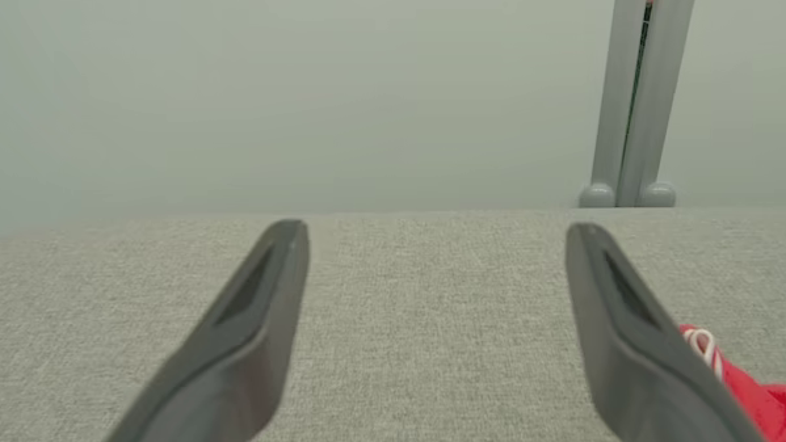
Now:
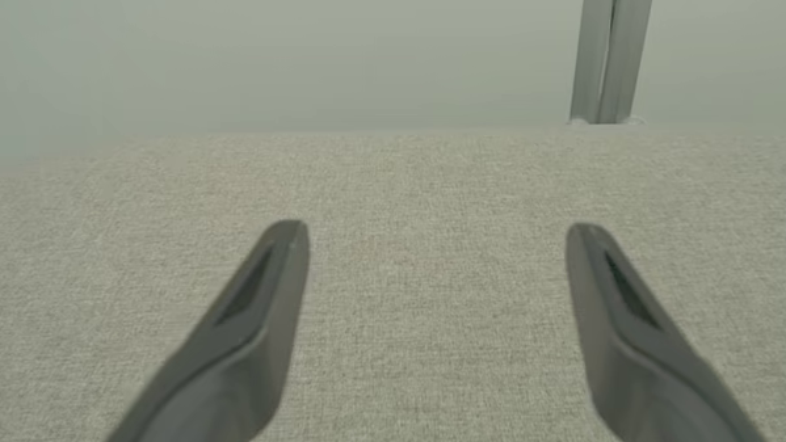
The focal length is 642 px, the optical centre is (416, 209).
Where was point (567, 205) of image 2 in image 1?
hidden
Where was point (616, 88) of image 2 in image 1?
[639, 157]
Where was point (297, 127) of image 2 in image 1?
[297, 190]
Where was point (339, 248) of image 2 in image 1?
[323, 393]
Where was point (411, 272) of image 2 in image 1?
[410, 432]
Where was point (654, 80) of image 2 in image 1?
[682, 145]
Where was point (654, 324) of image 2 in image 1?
on the gripper
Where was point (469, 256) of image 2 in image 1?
[482, 410]
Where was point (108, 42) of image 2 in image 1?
[97, 99]
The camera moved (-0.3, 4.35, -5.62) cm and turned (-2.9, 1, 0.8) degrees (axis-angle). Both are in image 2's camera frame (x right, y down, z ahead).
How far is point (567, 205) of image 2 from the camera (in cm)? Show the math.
Same point in image 1: hidden, so can't triangulate
Depth ≈ 35.3 cm
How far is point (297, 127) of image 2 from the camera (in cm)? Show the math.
Same point in image 1: (297, 190)
Lens distortion: small
With the camera's turn undone = (297, 190) rotated by (2.9, -1, -0.8) degrees = (285, 159)
Parallax in y = 159 − 127 = 32 px
Pixels from centre = 159 − 209 = -50 px
Depth = (focal length × move down − pixels from centre × move ahead) ÷ parallax = (642 × 4.35 − (-50) × (-5.62)) ÷ 32 = (2792.7 − 281) ÷ 32 = 2511.7 ÷ 32 = 78.5 cm
